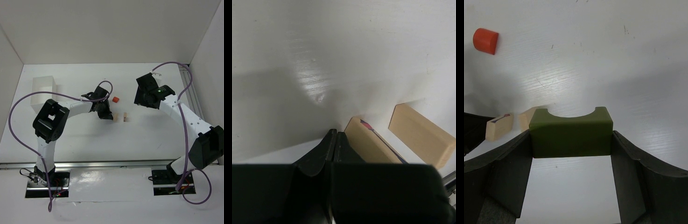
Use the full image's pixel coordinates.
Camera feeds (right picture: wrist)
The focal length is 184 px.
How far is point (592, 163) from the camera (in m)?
0.328
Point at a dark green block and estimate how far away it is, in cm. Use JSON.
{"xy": [571, 133], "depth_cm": 13.0}
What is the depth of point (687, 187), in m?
0.046
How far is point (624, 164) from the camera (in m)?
0.099
